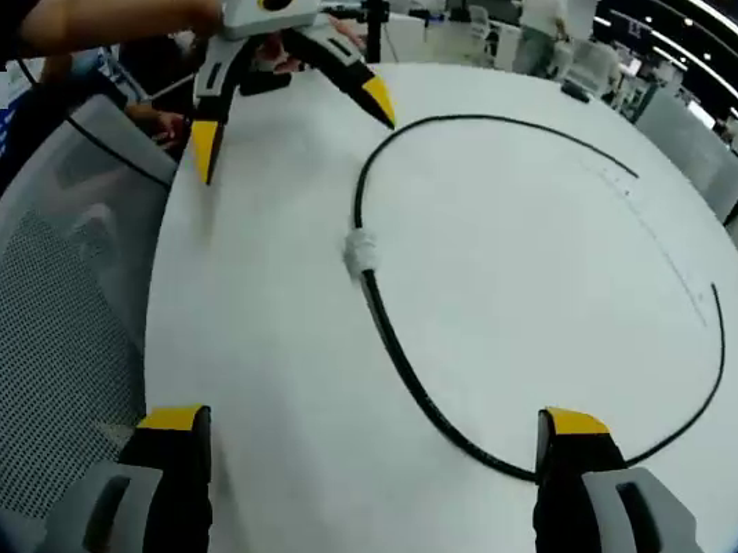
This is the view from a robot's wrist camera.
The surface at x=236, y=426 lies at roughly 14.7 cm from the camera.
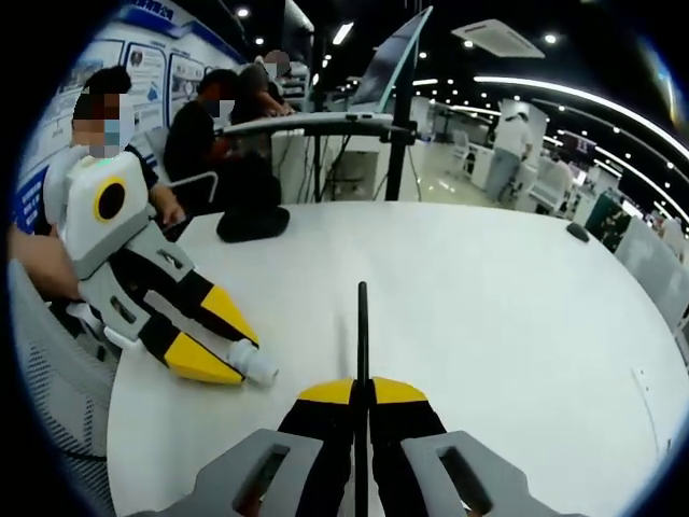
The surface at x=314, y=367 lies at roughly 14.4 cm from the camera.
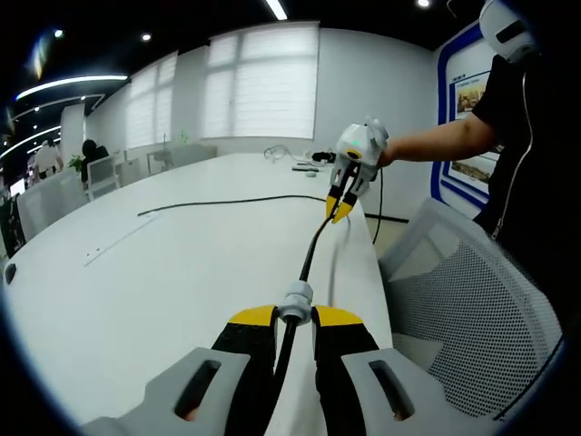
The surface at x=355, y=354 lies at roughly 5.8 cm from the camera.
